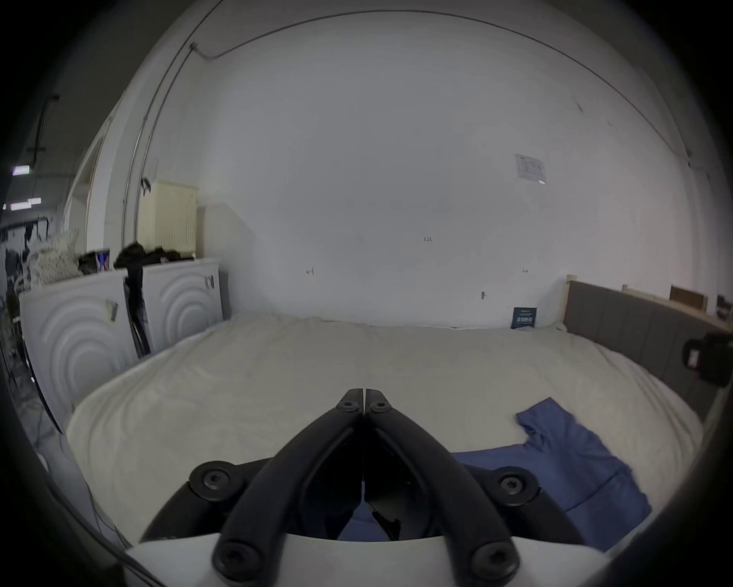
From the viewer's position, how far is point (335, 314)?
122.5 cm

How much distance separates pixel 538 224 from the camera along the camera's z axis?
38.66 inches

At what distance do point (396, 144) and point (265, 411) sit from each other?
1307mm

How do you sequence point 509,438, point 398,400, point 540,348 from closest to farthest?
point 509,438 → point 398,400 → point 540,348

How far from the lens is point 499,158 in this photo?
3.100 ft

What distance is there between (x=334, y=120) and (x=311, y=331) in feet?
3.957

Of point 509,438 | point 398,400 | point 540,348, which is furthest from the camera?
point 540,348

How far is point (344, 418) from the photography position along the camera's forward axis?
0.079 meters

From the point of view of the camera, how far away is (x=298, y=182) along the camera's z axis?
43.89 inches

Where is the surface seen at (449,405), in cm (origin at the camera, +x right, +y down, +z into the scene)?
(20.7, 28.0, 47.8)

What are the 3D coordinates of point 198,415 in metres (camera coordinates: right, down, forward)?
(-0.393, 0.282, 0.354)

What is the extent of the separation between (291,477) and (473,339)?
3.348 ft

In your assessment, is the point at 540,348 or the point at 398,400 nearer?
the point at 398,400

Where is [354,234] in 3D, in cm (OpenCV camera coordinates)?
(-6.4, -32.0, 113.4)

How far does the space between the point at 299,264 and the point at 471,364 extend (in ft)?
3.304

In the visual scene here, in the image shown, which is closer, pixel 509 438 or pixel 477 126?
pixel 509 438

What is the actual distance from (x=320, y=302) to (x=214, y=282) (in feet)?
2.240

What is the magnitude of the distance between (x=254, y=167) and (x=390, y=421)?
5.070 feet

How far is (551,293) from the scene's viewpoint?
40.79 inches

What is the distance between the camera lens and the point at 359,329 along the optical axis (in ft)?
3.390

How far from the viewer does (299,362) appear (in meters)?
0.672

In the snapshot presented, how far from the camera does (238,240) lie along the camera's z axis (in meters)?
1.231
